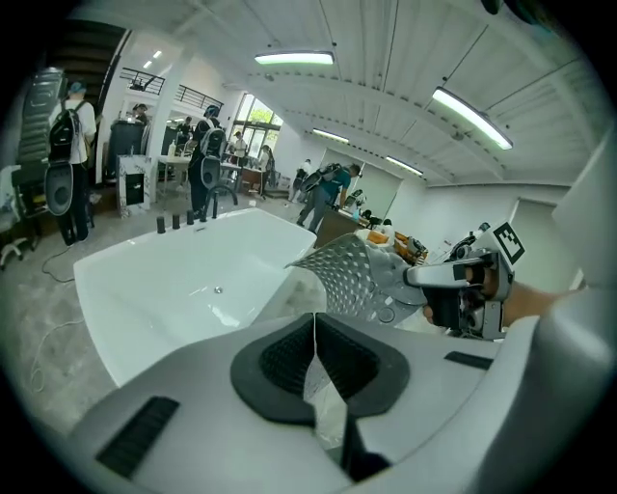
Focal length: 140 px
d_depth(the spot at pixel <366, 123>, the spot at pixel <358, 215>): 0.9 meters.
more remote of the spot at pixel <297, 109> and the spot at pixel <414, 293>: The spot at pixel <297, 109>.
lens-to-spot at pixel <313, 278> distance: 1.8 meters.
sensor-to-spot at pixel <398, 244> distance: 4.4 meters.
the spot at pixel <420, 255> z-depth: 2.9 meters.
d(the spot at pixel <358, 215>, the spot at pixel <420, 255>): 2.2 meters.
